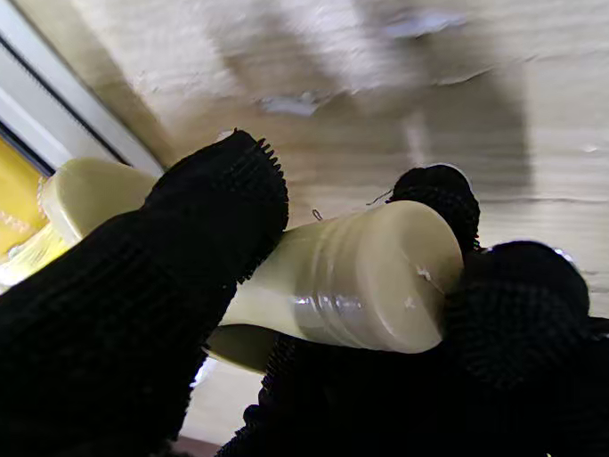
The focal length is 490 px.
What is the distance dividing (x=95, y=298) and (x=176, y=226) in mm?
16

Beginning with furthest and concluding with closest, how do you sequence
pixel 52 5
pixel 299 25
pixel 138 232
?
pixel 52 5, pixel 299 25, pixel 138 232

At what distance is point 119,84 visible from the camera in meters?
0.156

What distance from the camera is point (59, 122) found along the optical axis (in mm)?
151

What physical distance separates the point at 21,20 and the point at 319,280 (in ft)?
0.408

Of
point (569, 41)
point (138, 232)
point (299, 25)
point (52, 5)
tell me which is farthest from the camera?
point (52, 5)

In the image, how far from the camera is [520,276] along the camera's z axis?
7.3 centimetres

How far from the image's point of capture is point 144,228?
0.072 m

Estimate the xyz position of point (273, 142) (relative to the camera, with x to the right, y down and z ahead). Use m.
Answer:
(-0.009, -0.027, 0.152)

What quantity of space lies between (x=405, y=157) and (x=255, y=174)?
61 mm

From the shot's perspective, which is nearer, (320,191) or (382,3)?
(382,3)

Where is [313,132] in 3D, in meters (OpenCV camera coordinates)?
(0.003, -0.028, 0.144)

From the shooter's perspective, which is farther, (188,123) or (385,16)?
(188,123)

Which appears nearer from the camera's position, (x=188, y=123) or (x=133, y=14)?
(x=133, y=14)

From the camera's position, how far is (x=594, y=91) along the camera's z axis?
0.340 feet

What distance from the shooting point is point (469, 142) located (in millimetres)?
126

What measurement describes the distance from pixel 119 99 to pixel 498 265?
0.134 meters

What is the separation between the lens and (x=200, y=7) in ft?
0.408

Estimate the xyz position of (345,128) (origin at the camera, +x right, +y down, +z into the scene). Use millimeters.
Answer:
(12, -28, 138)

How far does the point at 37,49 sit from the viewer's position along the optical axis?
151 millimetres

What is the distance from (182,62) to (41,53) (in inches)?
1.83

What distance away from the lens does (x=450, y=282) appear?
3.44 inches
